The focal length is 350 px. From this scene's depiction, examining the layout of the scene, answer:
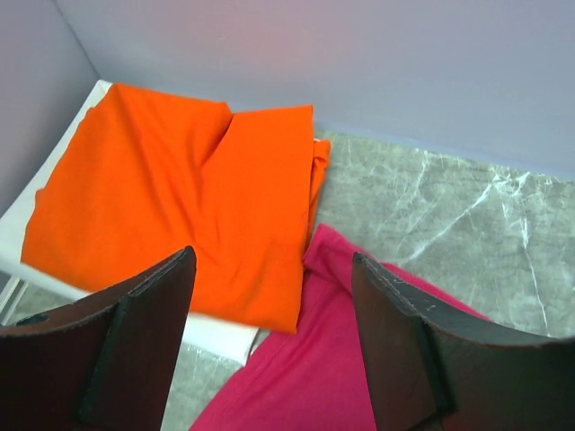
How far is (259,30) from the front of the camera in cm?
31.8

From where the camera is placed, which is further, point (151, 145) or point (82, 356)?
point (151, 145)

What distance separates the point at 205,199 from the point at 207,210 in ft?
0.041

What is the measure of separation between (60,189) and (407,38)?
1.034ft

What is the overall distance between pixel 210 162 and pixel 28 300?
0.207 meters

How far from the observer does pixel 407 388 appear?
0.080m

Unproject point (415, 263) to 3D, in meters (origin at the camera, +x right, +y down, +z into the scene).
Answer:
(0.120, 0.043, 0.326)

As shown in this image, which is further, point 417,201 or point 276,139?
point 417,201

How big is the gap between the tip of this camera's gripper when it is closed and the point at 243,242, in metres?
0.140

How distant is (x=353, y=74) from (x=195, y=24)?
0.516ft

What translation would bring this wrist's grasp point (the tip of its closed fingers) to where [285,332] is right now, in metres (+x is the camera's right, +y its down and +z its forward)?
(0.005, 0.078, 0.144)

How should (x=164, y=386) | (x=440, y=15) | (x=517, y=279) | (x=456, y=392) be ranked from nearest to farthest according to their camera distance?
(x=456, y=392), (x=164, y=386), (x=440, y=15), (x=517, y=279)

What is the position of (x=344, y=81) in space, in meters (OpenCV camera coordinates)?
(0.057, -0.133, 0.342)

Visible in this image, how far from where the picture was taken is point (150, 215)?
292 mm

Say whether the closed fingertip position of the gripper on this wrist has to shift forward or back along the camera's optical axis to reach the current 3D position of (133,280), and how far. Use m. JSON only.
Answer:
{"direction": "back", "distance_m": 0.042}

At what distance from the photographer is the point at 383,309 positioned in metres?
0.100

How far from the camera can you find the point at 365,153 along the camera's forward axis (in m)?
0.378

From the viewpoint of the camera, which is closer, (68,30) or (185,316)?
(185,316)

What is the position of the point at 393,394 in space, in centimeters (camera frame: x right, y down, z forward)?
(2.8, 4.6, 9.0)

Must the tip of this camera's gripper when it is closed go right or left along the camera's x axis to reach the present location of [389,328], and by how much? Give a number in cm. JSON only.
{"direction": "right", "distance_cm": 3.4}

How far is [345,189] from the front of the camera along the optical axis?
0.359m

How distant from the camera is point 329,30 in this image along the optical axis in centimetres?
30.0

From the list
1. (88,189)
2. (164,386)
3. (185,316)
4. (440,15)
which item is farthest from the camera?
(88,189)

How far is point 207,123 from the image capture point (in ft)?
1.103

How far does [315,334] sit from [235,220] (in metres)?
0.117

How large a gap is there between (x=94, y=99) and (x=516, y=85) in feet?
1.357

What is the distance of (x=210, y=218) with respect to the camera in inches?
11.63
